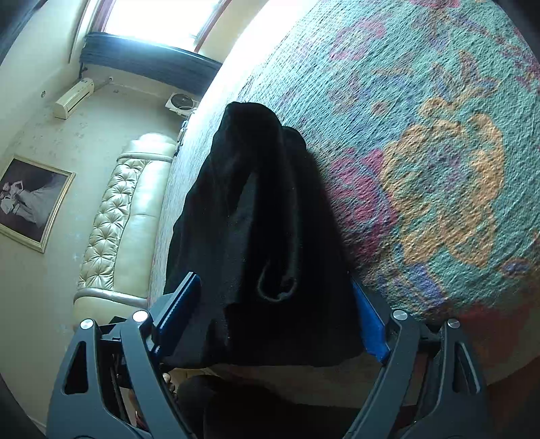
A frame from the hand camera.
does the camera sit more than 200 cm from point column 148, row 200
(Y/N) N
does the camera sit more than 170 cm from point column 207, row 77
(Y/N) Y
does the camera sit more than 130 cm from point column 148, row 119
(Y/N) Y
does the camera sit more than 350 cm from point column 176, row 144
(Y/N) N
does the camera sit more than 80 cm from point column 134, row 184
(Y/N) Y
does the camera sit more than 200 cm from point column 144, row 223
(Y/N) N
